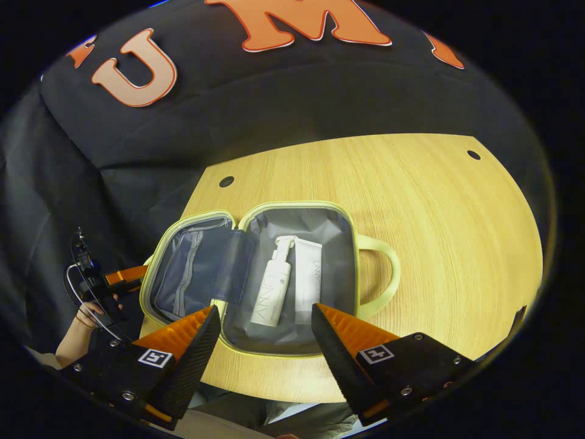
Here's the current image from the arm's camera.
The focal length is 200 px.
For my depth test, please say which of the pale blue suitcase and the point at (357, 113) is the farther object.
Pale blue suitcase not found

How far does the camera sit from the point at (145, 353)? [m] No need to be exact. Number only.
0.05

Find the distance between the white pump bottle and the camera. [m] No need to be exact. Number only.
0.29

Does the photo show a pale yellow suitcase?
Yes

